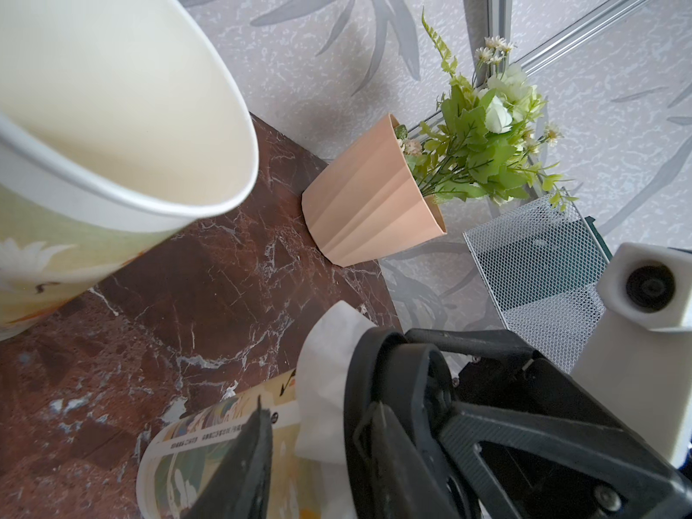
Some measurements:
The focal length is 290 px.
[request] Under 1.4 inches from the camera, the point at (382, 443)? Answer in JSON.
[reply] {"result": false}
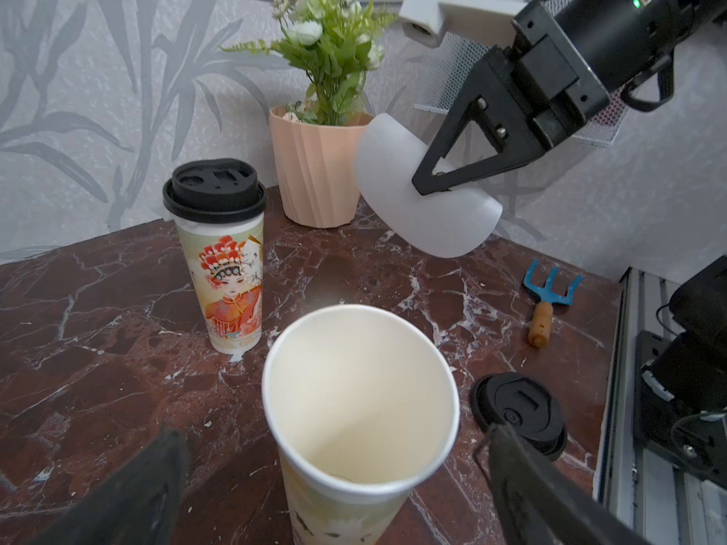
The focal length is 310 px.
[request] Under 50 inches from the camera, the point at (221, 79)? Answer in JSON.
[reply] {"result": true}
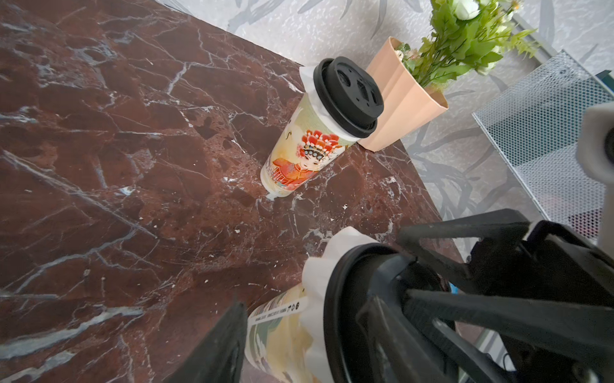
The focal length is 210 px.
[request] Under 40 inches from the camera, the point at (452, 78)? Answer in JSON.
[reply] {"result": true}
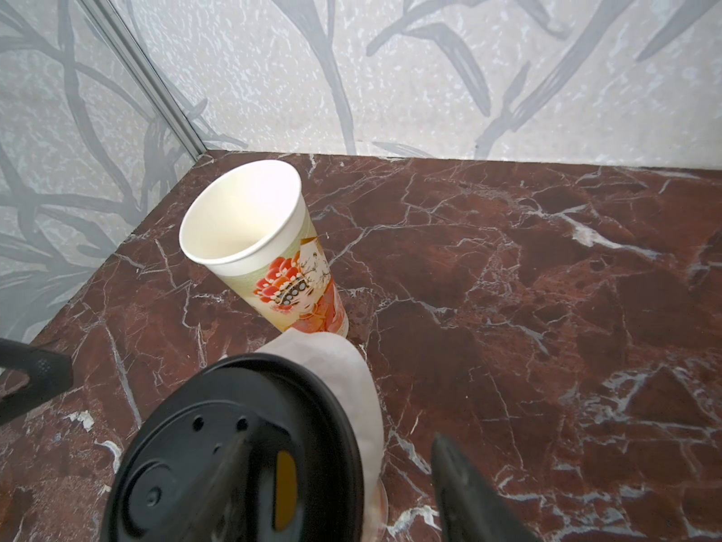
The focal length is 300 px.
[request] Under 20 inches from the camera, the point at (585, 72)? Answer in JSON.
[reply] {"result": true}
